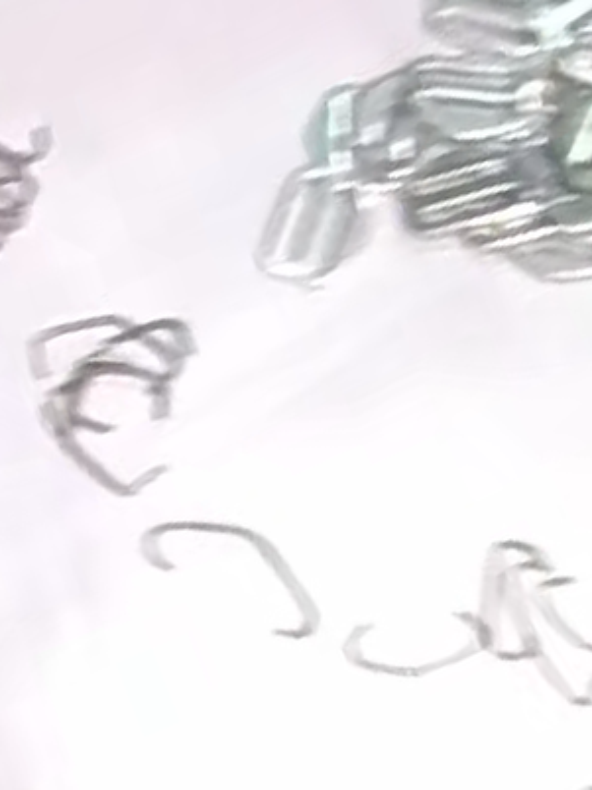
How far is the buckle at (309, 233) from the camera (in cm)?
39.2
